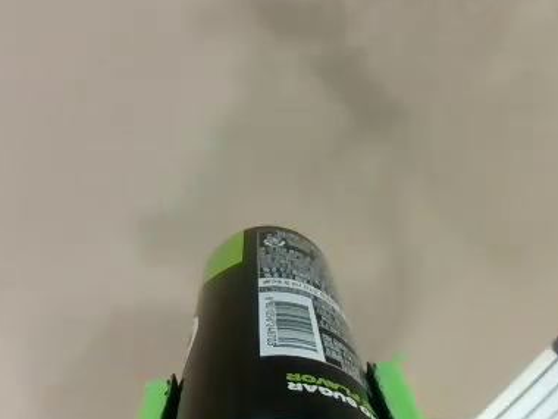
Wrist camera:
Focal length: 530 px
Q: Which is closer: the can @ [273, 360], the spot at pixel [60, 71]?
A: The can @ [273, 360]
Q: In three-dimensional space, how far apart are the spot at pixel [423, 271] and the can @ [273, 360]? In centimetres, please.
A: ~21.7 cm
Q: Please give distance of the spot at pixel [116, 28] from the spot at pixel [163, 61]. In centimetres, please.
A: ~3.2 cm
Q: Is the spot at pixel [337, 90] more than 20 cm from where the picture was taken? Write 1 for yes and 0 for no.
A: 1
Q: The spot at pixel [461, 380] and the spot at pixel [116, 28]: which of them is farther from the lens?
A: The spot at pixel [461, 380]
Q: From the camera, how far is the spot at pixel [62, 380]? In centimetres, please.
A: ~30.5 cm
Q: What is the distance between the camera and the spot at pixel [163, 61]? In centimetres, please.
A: ~27.7 cm
